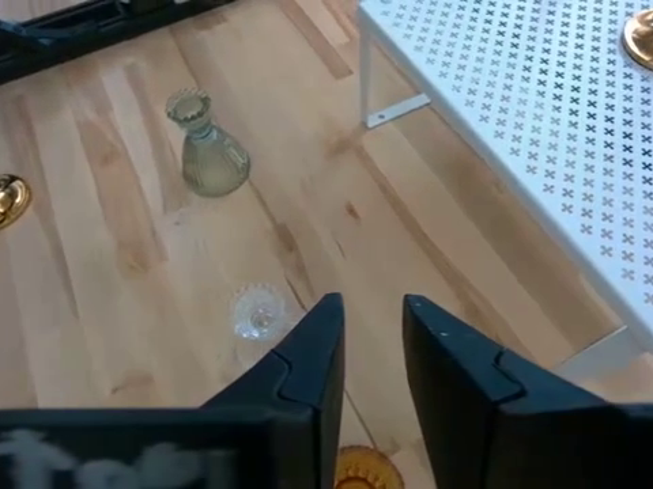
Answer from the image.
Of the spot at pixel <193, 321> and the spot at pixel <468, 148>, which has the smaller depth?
The spot at pixel <193, 321>.
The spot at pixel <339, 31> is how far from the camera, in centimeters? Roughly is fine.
54 centimetres.
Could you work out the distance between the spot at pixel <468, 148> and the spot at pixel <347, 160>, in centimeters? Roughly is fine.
12 centimetres.
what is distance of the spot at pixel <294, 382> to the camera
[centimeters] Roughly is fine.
6 centimetres.
